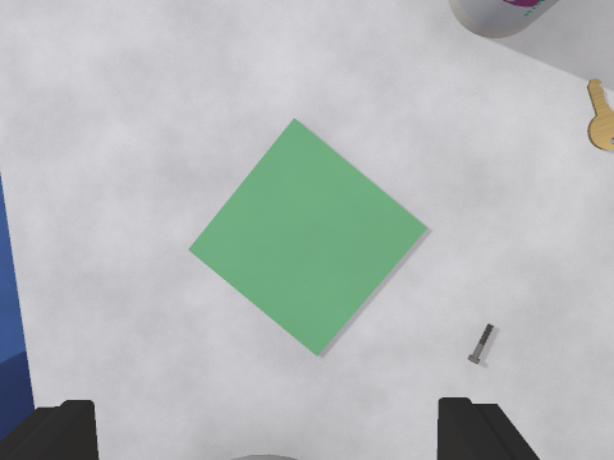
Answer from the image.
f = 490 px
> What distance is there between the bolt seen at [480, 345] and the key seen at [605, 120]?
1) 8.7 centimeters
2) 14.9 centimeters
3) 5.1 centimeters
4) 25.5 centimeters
2
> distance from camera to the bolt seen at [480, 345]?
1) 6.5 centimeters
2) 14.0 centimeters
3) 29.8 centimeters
3
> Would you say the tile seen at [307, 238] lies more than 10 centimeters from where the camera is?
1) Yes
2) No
1
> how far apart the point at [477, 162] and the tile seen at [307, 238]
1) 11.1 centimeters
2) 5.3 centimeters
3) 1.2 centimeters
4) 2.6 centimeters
1
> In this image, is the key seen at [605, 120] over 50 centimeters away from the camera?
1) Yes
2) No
2
